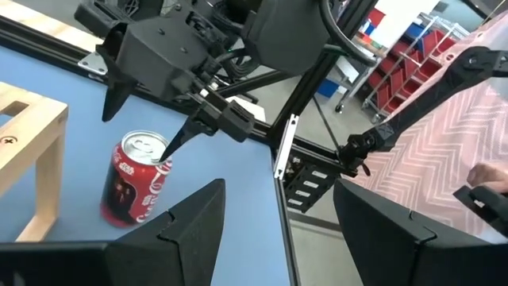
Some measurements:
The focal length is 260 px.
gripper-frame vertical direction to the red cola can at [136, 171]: down
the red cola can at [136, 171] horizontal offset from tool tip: 14.0 centimetres left
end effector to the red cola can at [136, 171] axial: 15.4 centimetres
